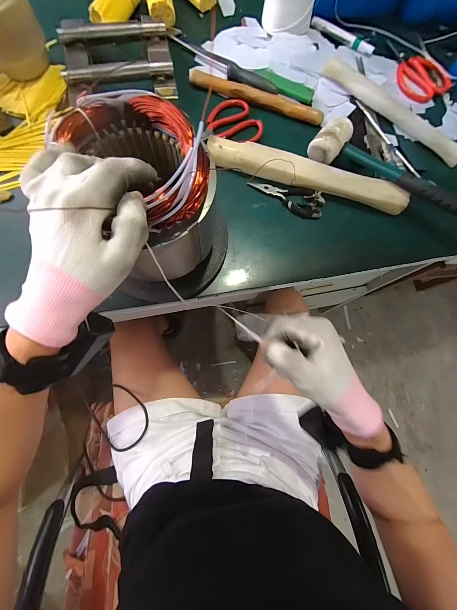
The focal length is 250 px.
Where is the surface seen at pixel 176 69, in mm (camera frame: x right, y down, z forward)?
(-93, -420, 443)

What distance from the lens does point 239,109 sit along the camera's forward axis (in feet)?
1.45

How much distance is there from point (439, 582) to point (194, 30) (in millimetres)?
860

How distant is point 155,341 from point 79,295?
0.42 metres

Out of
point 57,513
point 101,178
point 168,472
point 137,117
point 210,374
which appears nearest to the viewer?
point 101,178

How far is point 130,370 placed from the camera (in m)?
0.53

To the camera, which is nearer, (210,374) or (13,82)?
(13,82)

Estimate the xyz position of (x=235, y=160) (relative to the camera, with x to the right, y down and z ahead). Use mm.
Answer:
(11, -233, 400)

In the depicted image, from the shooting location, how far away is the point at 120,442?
478 mm

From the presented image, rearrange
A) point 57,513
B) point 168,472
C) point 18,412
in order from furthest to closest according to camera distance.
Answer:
point 57,513
point 168,472
point 18,412

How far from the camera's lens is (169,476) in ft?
1.23

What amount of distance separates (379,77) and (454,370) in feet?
4.17

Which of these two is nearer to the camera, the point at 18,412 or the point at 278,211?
the point at 18,412

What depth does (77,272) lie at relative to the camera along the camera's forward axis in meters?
0.18

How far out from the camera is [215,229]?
1.266ft

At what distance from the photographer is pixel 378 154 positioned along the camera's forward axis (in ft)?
1.43

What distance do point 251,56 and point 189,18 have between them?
155mm

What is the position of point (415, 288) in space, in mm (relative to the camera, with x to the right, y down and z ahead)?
(856, -77, 1136)

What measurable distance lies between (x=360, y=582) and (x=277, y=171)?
50.5cm

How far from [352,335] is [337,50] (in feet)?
3.17

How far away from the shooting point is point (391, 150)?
427 millimetres

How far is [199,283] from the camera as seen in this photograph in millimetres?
374

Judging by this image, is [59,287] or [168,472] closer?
[59,287]
